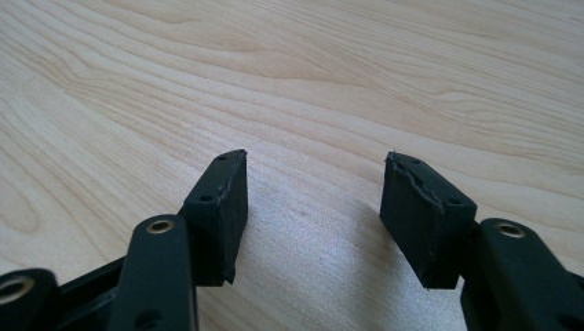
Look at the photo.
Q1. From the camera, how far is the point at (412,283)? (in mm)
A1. 96 mm.

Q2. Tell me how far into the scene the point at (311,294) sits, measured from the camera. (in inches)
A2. 3.6 in or so.

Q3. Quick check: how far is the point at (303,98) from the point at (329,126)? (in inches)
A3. Roughly 0.8 in in a straight line.

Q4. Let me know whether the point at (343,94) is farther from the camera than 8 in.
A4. No.

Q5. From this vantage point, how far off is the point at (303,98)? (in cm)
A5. 14.5 cm, roughly.

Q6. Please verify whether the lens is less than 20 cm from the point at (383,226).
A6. Yes.

